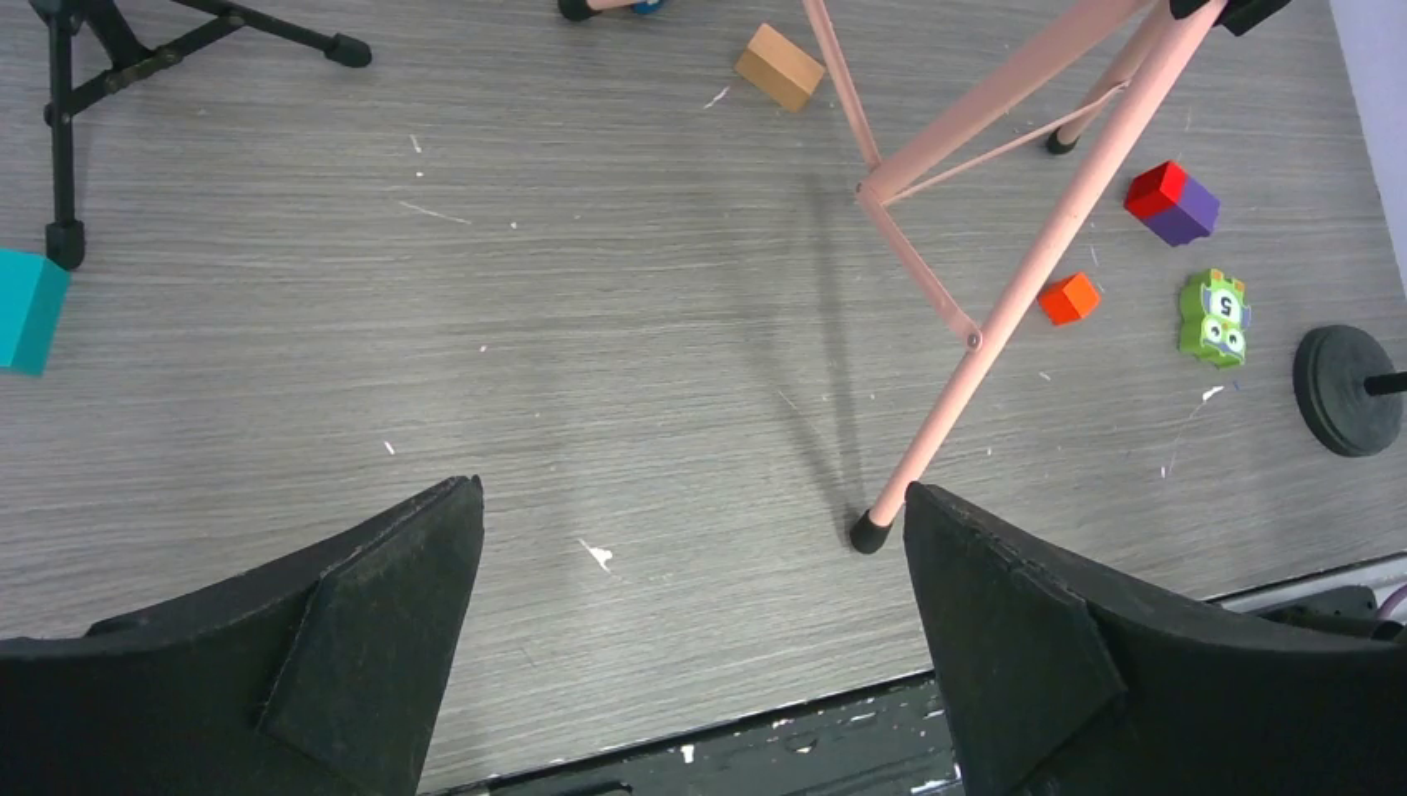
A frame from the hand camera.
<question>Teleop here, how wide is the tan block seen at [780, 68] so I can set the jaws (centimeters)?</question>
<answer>Maybe 3.5 cm.</answer>
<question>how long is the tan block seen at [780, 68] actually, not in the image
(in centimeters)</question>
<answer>close to 5.2 cm</answer>
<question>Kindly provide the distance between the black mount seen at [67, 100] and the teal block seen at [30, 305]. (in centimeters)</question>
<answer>About 9.1 cm, straight-line.</answer>
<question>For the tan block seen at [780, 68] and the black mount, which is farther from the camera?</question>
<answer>That would be the tan block.</answer>
